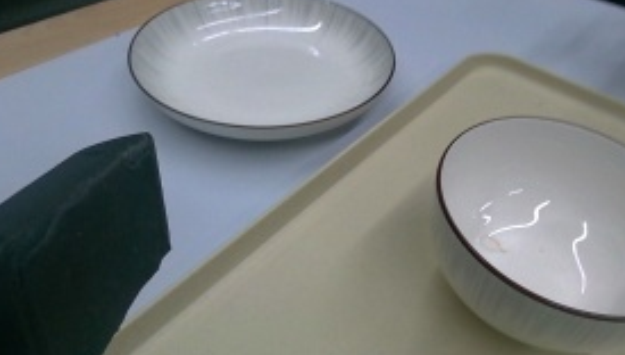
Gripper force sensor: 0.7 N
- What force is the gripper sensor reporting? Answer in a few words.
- 0.7 N
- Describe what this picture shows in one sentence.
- A white bowl sits on a cream tray beside a shallow white dish on a pale surface, with a dark green gripper part at the left.
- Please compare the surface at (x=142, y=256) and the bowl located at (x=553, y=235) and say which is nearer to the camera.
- the surface at (x=142, y=256)
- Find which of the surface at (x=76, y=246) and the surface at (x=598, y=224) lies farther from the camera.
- the surface at (x=598, y=224)
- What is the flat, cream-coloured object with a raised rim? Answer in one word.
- Tray
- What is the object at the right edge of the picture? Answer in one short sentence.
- It is a white bowl with a dark brown rim.
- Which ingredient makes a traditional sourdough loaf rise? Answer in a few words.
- A fermented sourdough starter
